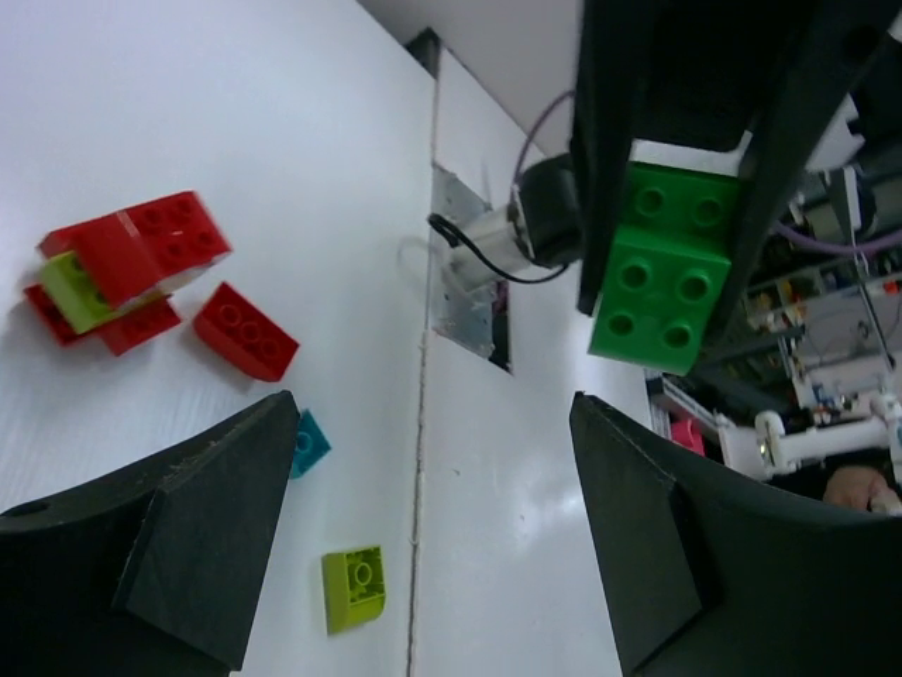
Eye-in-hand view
If arms enter from the left and right edges of the photo and the nearer arm always does the grasp, should the left arm take the green brick at (66, 282)? Answer: Yes
Cutting a taut straight cable from the camera to each object, which object, the green brick at (66, 282) or the green lego at (353, 574), gets the shorter cable? Answer: The green brick
Sliding the green lego at (353, 574) toward the green brick at (66, 282)? Push it right or left, as the camera sees it? Answer: Left
